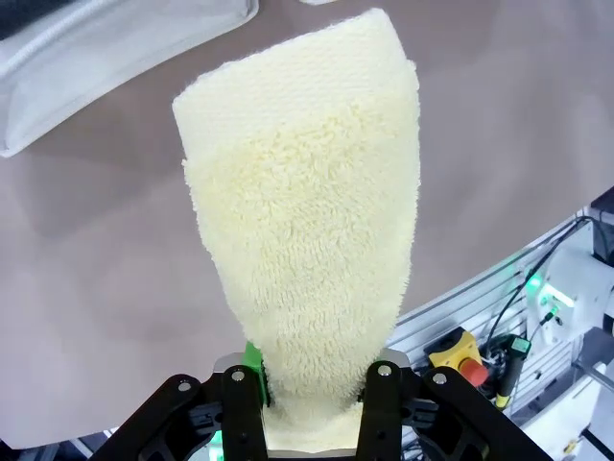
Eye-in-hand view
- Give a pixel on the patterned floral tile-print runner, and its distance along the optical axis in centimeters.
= no patterned floral tile-print runner in view
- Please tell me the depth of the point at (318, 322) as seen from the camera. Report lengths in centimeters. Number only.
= 9.8
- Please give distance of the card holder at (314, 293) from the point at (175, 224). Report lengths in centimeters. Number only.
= not in view
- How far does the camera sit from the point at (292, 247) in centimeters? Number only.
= 8.8
